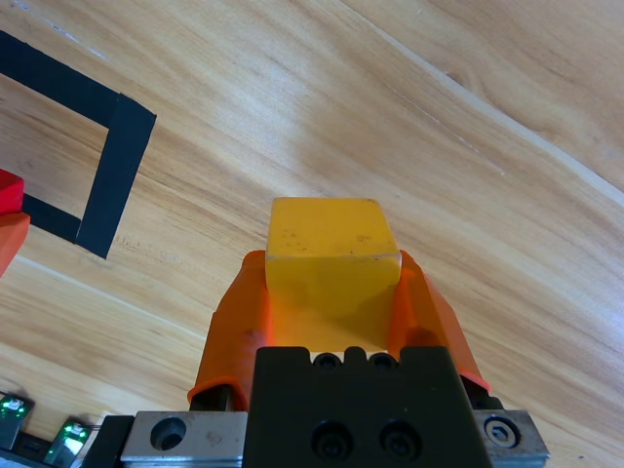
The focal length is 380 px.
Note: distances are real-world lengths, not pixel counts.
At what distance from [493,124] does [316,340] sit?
0.14 meters

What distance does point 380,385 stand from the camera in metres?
0.07

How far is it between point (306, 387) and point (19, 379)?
1.110 feet

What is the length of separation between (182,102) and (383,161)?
10.5cm

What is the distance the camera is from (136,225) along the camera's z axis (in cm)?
22.5

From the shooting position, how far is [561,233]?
0.21m

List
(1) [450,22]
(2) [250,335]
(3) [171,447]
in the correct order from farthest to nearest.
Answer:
1. (1) [450,22]
2. (2) [250,335]
3. (3) [171,447]

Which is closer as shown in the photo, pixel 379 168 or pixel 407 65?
pixel 407 65

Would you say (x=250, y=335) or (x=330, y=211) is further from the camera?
(x=330, y=211)

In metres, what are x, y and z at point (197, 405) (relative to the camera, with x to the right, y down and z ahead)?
(-0.026, 0.038, 0.088)

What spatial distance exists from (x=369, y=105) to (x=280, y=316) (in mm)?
113

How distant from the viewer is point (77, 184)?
8.40 inches

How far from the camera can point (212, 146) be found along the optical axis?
0.650ft

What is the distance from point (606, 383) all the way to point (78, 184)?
37.2cm

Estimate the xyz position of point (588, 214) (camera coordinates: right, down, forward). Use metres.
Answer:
(0.150, -0.015, 0.205)

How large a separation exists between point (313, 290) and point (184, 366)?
0.675 feet

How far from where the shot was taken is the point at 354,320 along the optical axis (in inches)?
4.98

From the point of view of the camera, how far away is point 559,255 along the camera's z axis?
21.9 centimetres

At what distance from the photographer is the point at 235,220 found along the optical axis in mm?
220

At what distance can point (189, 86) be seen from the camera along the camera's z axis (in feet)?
0.60

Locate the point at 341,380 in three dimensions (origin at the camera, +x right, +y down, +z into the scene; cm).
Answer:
(0.6, 2.7, 7.4)

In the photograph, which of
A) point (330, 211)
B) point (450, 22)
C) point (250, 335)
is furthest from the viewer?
point (450, 22)

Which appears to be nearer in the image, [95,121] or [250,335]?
[250,335]
